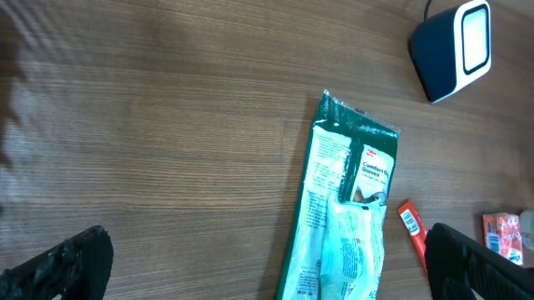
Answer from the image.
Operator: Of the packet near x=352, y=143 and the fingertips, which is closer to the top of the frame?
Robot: The packet near x=352, y=143 is closer to the top edge than the fingertips.
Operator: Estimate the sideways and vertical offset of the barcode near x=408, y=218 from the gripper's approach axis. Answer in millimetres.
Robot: Move the gripper 185 millimeters right and 204 millimeters down.
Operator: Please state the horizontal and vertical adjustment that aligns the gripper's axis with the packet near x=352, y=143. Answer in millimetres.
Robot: To center the packet near x=352, y=143 on the tool axis, the gripper moves 101 millimeters right and 99 millimeters down.
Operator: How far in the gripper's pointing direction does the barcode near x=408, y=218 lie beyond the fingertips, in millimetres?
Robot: The barcode near x=408, y=218: 243 millimeters.
